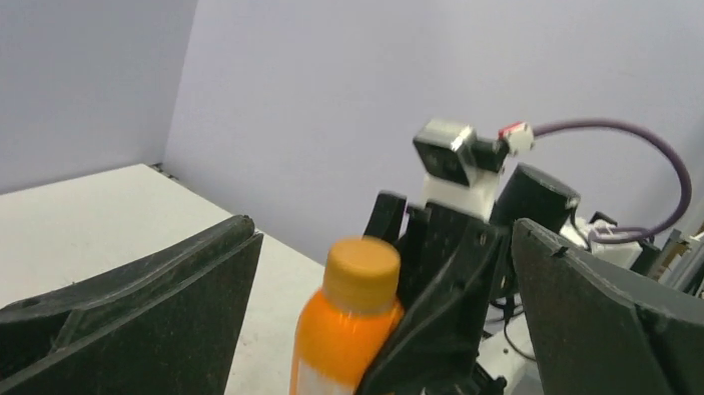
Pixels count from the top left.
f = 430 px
**Question:** Quick one: is the bottle leftward of the tool tip? (yes/no)
**Answer:** Yes

